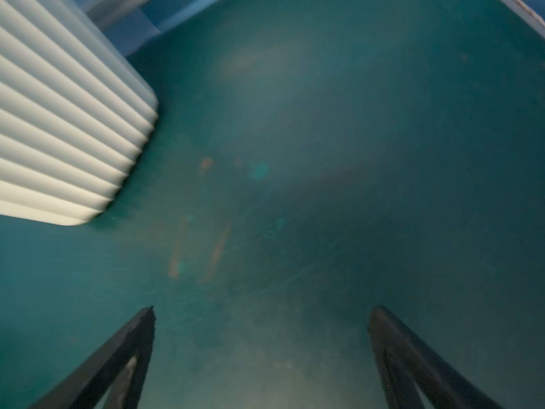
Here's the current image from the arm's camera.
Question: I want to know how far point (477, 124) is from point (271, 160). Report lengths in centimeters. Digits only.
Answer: 15.6

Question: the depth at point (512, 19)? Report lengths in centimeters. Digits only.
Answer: 18.2

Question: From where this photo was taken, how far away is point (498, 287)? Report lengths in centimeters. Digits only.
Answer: 14.4

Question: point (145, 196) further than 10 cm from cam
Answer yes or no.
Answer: yes

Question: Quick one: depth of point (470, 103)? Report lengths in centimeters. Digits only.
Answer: 17.6

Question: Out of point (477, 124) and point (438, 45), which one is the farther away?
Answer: point (438, 45)

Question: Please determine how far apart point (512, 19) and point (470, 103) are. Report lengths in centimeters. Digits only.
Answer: 7.7

